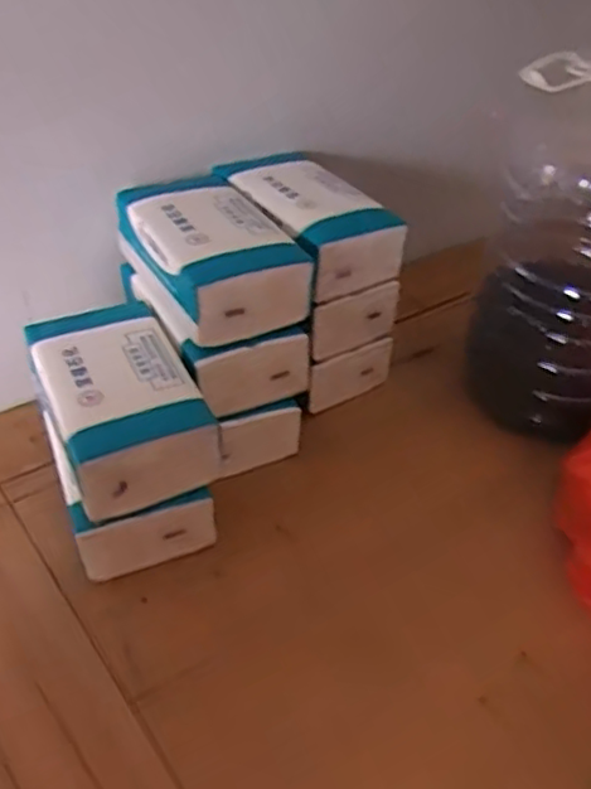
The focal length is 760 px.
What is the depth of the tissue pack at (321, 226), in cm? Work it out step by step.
Edges: (212, 168), (396, 277)
Real span: about 18.0 cm
Span in the image = sqrt((396 - 212)^2 + (277 - 168)^2) = 214 px
Depth = focal length * real span / span in the image = 760 * 18.0 / 214 = 63.9 cm
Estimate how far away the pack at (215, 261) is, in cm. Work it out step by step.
Edges: (156, 183), (278, 330)
Real span: about 14.6 cm
Span in the image = sqrt((278 - 156)^2 + (330 - 183)^2) = 191 px
Depth = focal length * real span / span in the image = 760 * 14.6 / 191 = 58.1 cm
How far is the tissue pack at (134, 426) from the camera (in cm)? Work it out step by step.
Edges: (91, 310), (164, 501)
Real span: about 14.4 cm
Span in the image = sqrt((164 - 91)^2 + (501 - 310)^2) = 204 px
Depth = focal length * real span / span in the image = 760 * 14.4 / 204 = 53.6 cm
